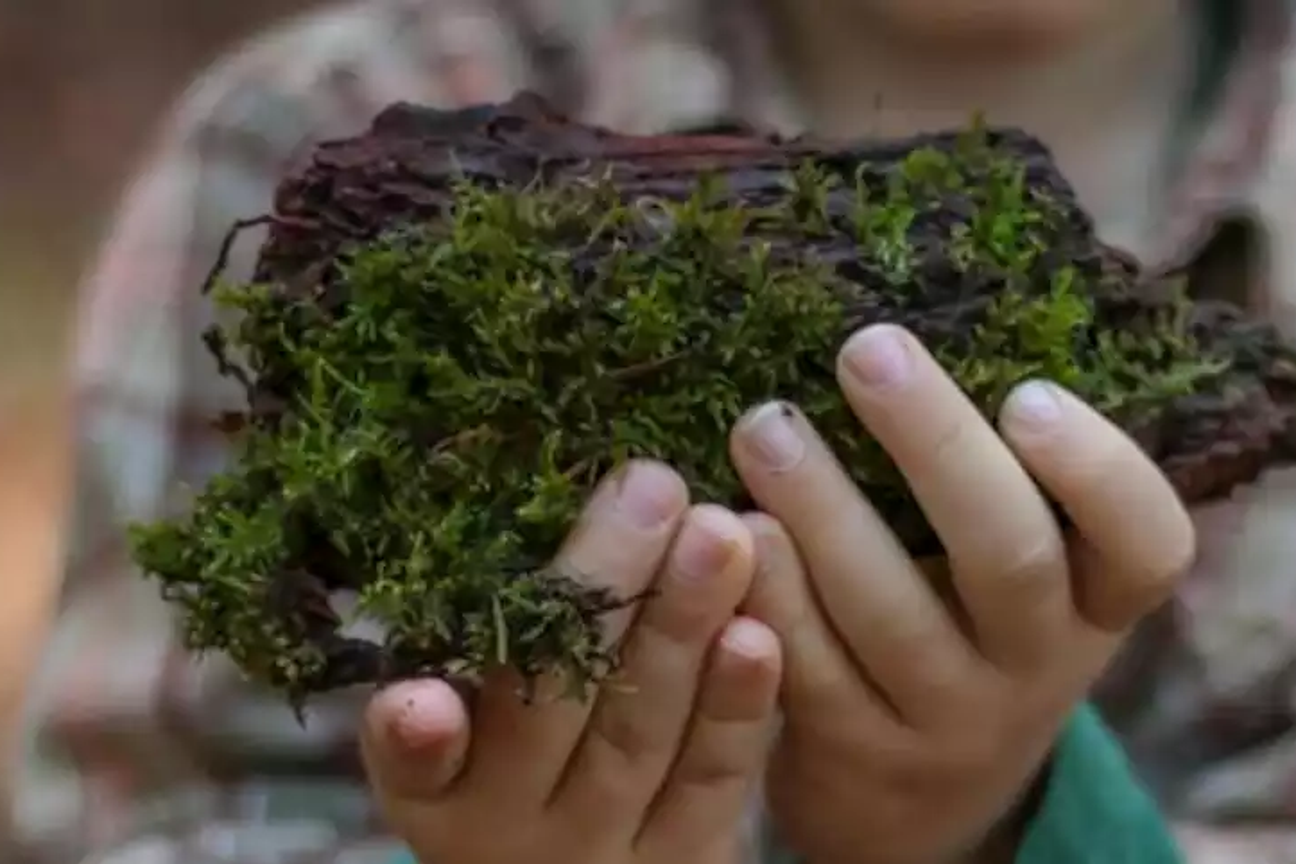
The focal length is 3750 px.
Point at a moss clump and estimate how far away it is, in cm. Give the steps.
Location: (630, 348)
Endpoints: (133, 540), (1262, 328)
Size in pixels = √((1262 - 133)² + (540 - 328)²) = 1149 px
True size ≈ 21.0 cm
Distance = focal length × true size / size in pixels = 3750 × 21.0 / 1149 = 68.5 cm
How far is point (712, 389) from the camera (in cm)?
68.5
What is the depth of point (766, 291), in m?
0.685
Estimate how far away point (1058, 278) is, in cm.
70.7
